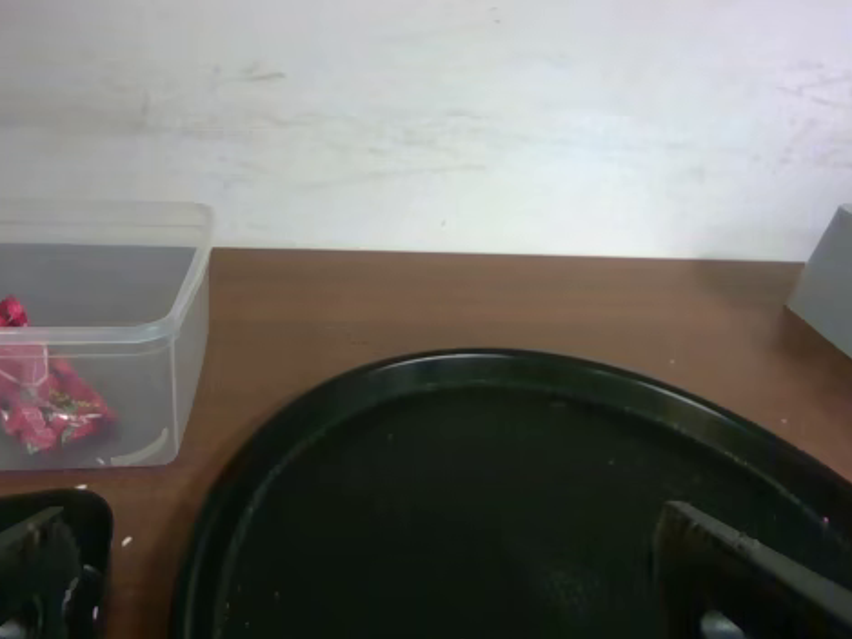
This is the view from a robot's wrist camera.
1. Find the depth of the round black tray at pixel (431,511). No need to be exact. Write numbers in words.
thirty-two centimetres
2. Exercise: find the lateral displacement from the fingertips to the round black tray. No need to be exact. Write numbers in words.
three centimetres right
